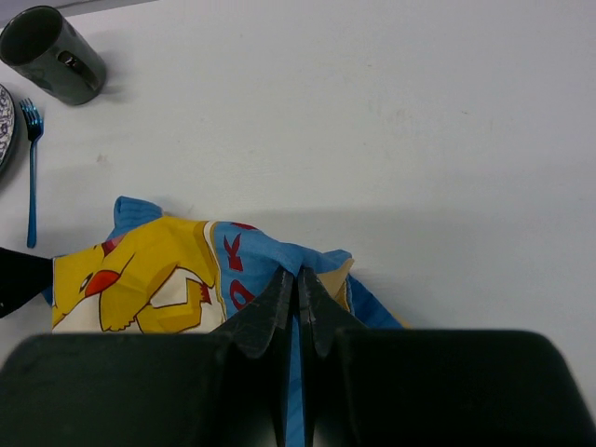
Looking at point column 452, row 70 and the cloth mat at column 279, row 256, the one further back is point column 452, row 70.
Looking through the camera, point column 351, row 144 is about 39.7cm away.
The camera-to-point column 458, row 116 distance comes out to 38.2cm.
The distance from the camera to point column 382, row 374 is 3.1cm.
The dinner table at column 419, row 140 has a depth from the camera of 38.2cm.
